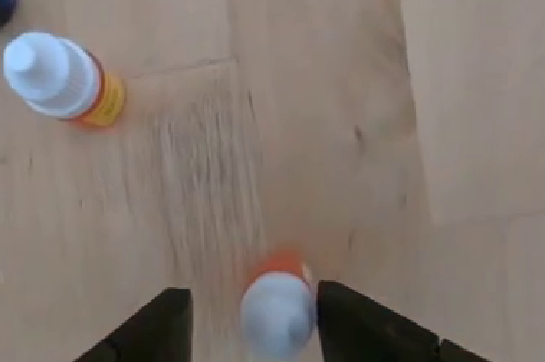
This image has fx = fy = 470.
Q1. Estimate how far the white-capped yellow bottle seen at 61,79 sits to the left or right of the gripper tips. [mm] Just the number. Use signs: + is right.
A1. -41

